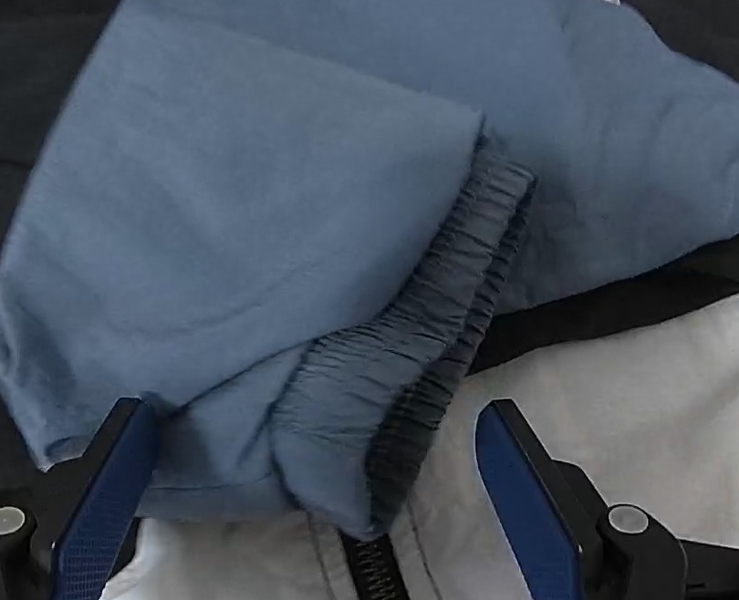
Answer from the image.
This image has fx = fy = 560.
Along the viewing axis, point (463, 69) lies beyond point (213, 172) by 4.7 centimeters.
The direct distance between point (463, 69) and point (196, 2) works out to 10.9 centimeters.
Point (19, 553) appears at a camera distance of 6.3 centimeters.
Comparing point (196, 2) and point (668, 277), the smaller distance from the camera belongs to point (668, 277).
